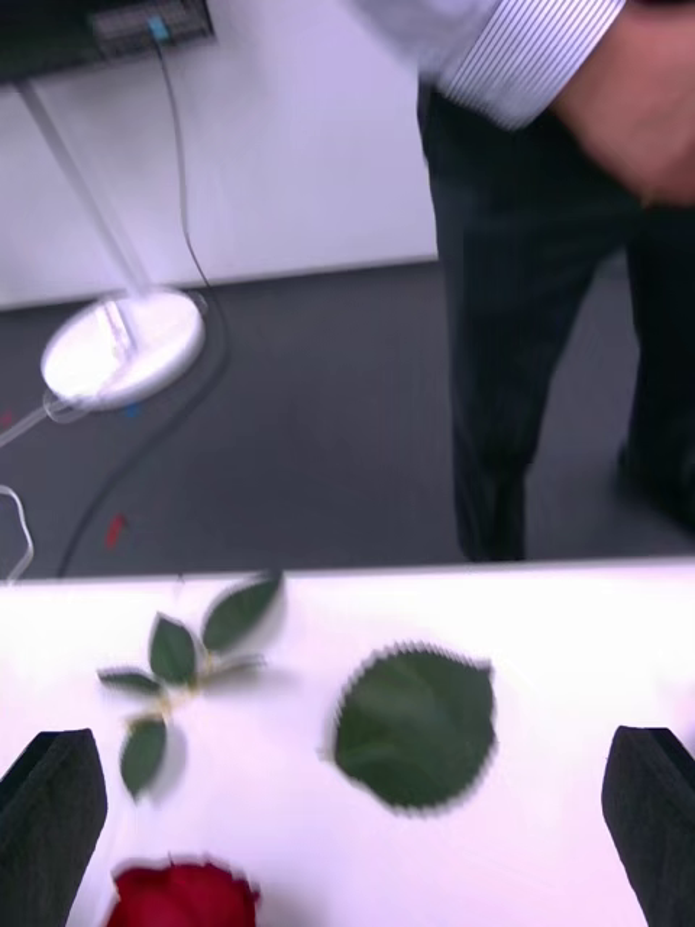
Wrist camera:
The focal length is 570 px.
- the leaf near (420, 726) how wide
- 8.7 cm wide.
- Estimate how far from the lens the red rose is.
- Depth: 25.5 cm.
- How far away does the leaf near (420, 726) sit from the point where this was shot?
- I'd estimate 31.7 cm.
